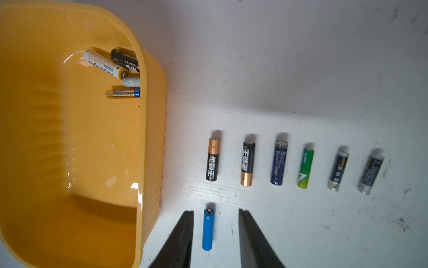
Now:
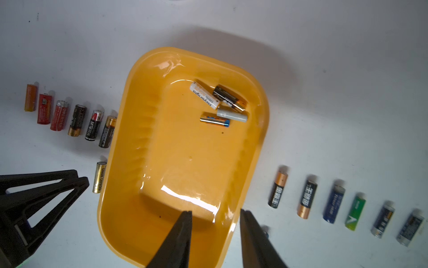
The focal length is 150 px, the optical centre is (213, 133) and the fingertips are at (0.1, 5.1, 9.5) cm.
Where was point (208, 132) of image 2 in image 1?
[124, 109]
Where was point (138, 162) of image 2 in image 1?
[54, 161]
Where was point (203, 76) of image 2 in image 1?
[100, 42]
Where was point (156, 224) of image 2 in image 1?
[95, 224]
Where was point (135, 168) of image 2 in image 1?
[52, 168]
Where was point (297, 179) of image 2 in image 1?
[235, 142]
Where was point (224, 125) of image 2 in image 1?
[135, 96]
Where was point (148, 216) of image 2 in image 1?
[85, 217]
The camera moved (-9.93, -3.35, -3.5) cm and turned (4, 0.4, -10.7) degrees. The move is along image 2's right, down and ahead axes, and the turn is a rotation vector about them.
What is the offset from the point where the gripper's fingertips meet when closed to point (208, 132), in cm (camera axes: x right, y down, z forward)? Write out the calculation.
Match in image 1: (124, 109)
Lens distortion: small
Without the rotation = (124, 109) rotated by (-4, -0.4, 10.7) degrees = (129, 103)
Disparity in x = 129 - 208 = -79 px
Pixels from centre = 129 - 213 = -84 px
Depth = (focal length * move right - pixels from centre * move ahead) / disparity = (150 * (-9.93) - (-84) * (-3.5)) / (-79) = (-1489.5 - 294) / (-79) = -1783.5 / (-79) = 22.6 cm
Right of the camera = (x - centre x) * depth / focal length = (208 - 213) * 22.6 / 150 = -0.8 cm
Down from the camera = (y - centre y) * depth / focal length = (132 - 133) * 22.6 / 150 = -0.2 cm
From the fingertips = (right, down, depth) - fingertips = (-0.8, -0.2, 22.6) - (0.1, 5.1, 9.5) = (-0.9, -5.3, 13.1) cm
Is that point where the fingertips would close? no
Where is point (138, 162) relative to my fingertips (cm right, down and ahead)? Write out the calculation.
Match in image 1: (54, 161)
Lens distortion: small
Without the rotation = (54, 161) rotated by (-4, -0.4, 10.7) degrees = (47, 141)
Disparity in x = 47 - 138 = -91 px
Pixels from centre = 47 - 213 = -166 px
Depth = (focal length * move right - pixels from centre * move ahead) / disparity = (150 * (-9.93) - (-166) * (-3.5)) / (-91) = (-1489.5 - 581) / (-91) = -2070.5 / (-91) = 22.8 cm
Right of the camera: about -11.5 cm
Down from the camera: about 4.2 cm
From the fingertips = (right, down, depth) - fingertips = (-11.5, 4.2, 22.8) - (0.1, 5.1, 9.5) = (-11.6, -0.9, 13.3) cm
Is that point where the fingertips would close? no
